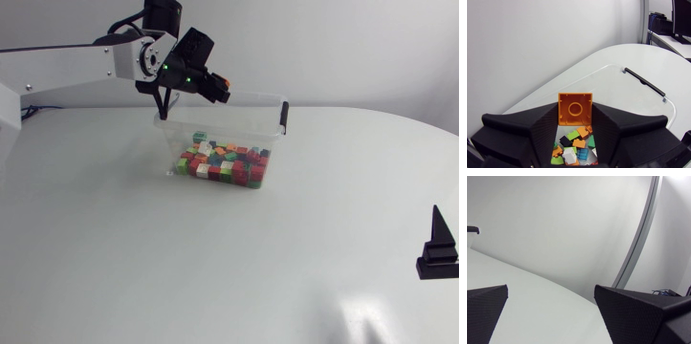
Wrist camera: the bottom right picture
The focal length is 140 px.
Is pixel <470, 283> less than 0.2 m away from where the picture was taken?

nope

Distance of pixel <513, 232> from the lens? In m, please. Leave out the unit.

0.700

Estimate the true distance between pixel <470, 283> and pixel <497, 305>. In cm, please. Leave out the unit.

41.5

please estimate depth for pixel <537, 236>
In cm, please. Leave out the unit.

75.2

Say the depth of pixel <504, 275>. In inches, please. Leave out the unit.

21.9

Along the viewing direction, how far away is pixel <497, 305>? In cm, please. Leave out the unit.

7.8

